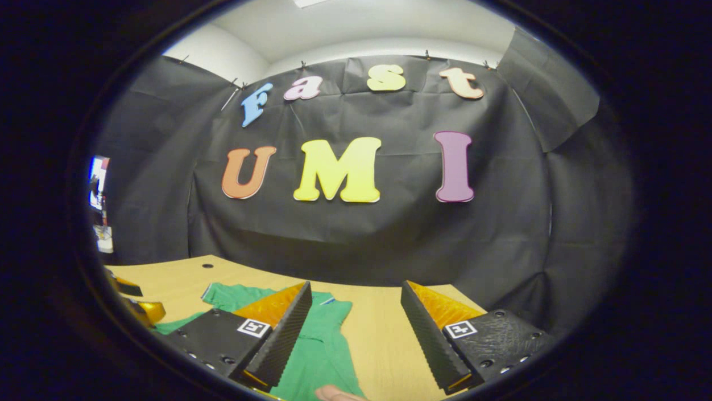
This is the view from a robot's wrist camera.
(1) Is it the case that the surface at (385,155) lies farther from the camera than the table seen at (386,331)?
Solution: yes
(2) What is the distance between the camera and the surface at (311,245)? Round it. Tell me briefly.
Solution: 27 in from the camera.
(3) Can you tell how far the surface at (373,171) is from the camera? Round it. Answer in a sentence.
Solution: It's roughly 27 in from the lens.
